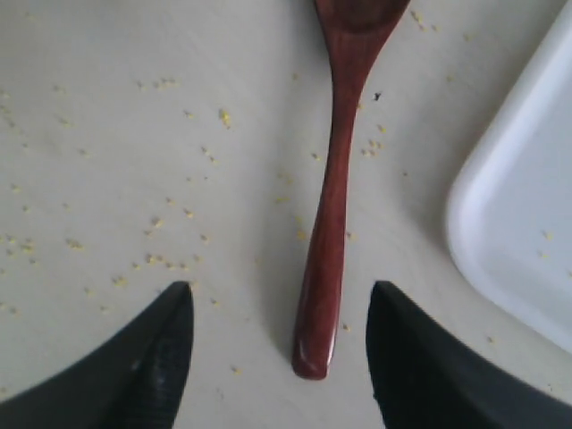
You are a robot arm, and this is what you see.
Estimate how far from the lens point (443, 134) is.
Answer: 0.174 m from the camera.
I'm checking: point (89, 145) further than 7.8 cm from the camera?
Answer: yep
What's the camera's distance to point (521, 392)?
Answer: Looks like 0.071 m.
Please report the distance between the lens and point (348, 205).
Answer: About 0.172 m.
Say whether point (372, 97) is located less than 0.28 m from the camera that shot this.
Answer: yep
